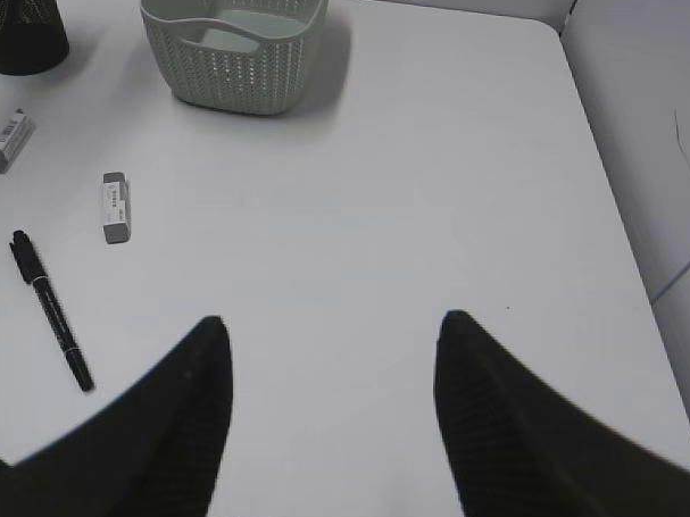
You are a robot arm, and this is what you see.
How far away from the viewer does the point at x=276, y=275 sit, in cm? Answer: 40.1 cm.
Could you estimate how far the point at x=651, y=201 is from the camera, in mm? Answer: 467 mm.
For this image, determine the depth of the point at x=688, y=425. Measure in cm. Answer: 36.4 cm.
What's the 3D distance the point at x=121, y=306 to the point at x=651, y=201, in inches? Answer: 16.6 in.
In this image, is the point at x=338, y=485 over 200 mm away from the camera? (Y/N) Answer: Y.
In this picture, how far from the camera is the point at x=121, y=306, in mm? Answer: 375 mm.
